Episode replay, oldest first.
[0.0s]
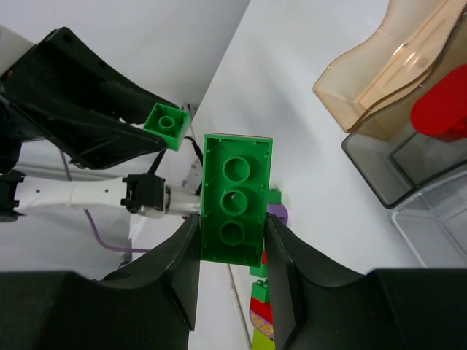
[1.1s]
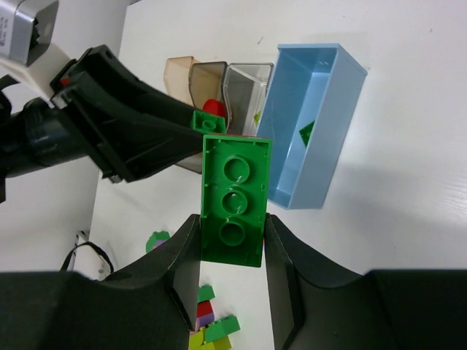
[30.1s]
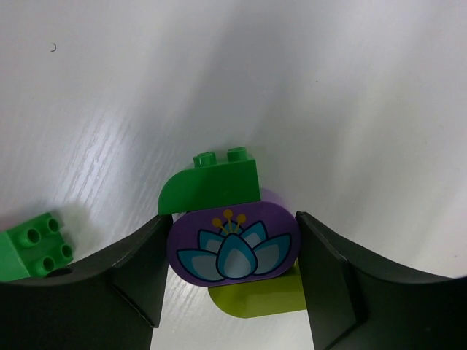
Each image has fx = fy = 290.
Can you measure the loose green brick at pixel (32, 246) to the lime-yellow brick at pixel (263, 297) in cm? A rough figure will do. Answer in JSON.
{"result_cm": 11}
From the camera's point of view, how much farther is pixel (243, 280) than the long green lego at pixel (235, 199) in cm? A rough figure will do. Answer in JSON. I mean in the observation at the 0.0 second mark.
{"result_cm": 35}
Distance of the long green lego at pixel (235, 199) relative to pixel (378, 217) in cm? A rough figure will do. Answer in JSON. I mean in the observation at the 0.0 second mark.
{"result_cm": 22}
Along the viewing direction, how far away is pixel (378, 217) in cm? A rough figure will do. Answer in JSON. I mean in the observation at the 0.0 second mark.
{"result_cm": 30}
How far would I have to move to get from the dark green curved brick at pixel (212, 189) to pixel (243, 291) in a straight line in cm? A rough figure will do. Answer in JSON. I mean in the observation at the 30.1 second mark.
{"result_cm": 5}
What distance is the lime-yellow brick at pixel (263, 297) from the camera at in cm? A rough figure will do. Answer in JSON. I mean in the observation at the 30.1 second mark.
{"result_cm": 14}
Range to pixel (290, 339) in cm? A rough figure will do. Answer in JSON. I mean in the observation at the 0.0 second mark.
{"result_cm": 8}
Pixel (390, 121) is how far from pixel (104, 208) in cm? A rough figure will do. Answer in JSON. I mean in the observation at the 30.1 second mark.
{"result_cm": 16}
